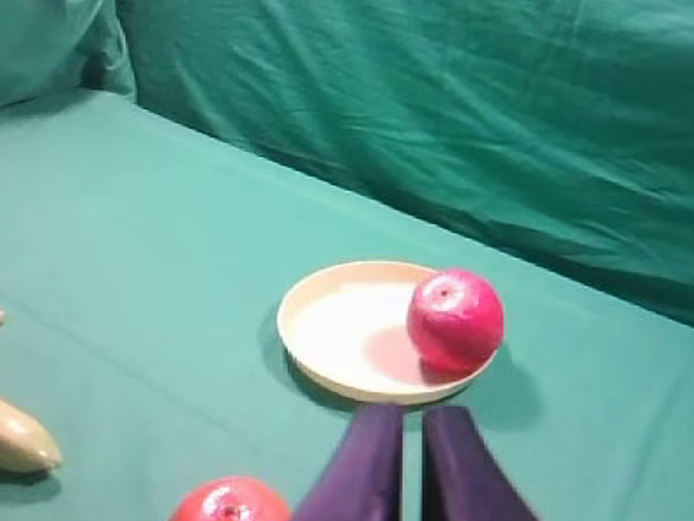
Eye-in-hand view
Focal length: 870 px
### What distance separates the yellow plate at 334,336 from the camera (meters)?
approx. 0.735 meters

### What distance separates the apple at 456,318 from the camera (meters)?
approx. 0.660 meters

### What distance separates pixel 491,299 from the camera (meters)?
approx. 0.677 meters

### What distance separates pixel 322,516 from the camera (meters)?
approx. 0.089 meters

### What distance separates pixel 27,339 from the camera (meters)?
approx. 0.719 meters

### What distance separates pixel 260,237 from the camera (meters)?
approx. 0.870 meters

